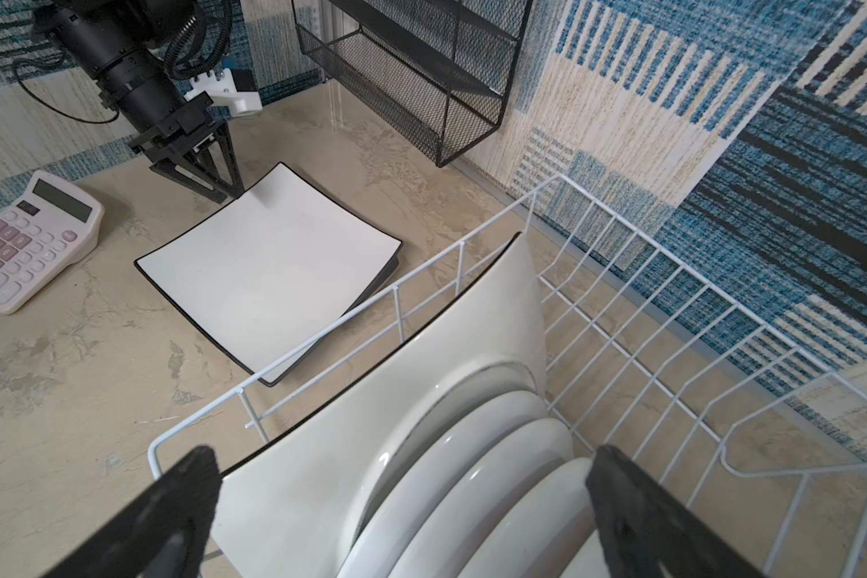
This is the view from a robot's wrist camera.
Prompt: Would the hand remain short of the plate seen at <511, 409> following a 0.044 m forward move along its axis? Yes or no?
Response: yes

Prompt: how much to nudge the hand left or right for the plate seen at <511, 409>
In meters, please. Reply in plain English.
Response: Roughly 0.063 m right for the plate seen at <511, 409>.

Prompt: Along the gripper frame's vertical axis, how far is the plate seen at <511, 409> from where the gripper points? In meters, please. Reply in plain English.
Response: In the gripper frame, the vertical correction needed to align with the plate seen at <511, 409> is 0.087 m down.

